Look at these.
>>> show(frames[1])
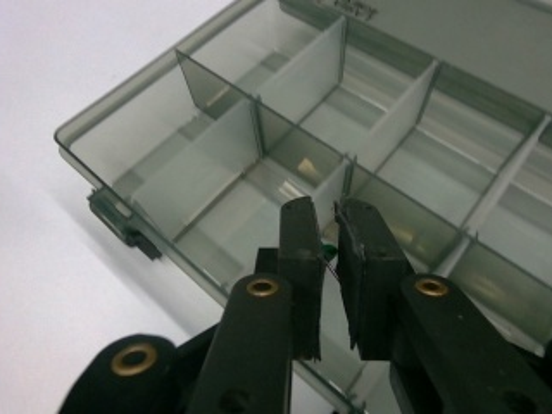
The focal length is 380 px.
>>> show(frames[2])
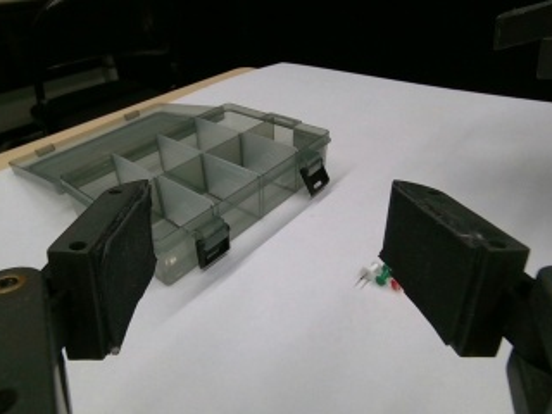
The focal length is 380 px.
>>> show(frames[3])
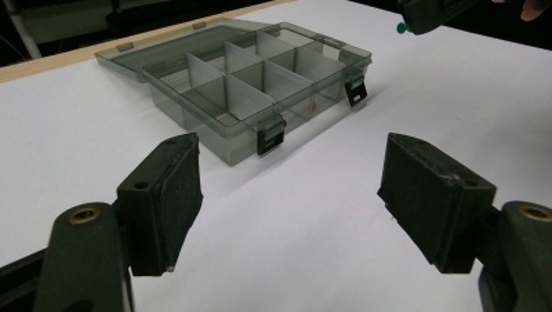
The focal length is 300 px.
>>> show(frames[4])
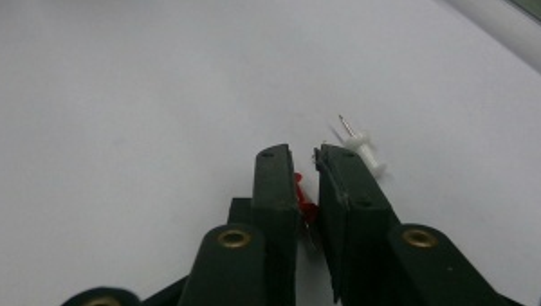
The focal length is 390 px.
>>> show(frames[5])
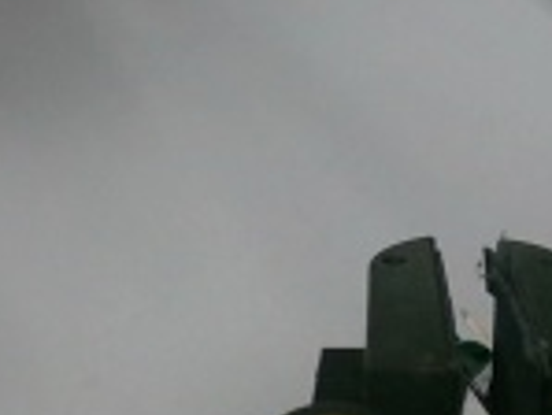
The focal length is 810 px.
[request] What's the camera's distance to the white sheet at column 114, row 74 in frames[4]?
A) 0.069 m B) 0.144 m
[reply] B
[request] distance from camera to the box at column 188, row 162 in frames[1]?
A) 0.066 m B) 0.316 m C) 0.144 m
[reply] C
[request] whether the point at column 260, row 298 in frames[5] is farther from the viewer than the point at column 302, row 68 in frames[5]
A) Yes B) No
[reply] B
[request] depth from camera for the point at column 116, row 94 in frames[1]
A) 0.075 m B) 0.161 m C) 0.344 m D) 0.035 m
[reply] B
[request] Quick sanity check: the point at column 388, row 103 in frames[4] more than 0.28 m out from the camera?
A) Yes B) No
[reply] B
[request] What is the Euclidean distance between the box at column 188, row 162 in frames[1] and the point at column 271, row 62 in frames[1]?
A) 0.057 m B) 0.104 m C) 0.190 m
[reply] B
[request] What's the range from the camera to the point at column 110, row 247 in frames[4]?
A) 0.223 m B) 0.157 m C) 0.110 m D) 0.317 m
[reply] C
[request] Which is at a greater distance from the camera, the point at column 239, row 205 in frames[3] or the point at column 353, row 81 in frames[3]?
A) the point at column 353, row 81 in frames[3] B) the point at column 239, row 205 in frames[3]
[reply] A
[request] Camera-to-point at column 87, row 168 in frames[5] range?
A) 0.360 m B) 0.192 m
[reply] B
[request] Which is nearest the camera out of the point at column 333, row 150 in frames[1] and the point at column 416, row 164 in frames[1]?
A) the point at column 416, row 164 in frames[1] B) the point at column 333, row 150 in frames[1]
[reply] B
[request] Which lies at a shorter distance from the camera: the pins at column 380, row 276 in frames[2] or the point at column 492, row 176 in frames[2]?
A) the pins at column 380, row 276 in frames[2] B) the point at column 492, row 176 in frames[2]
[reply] A
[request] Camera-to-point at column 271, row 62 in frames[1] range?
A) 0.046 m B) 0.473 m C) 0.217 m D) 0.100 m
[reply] C
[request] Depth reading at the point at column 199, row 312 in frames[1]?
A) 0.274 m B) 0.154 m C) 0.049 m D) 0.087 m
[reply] B
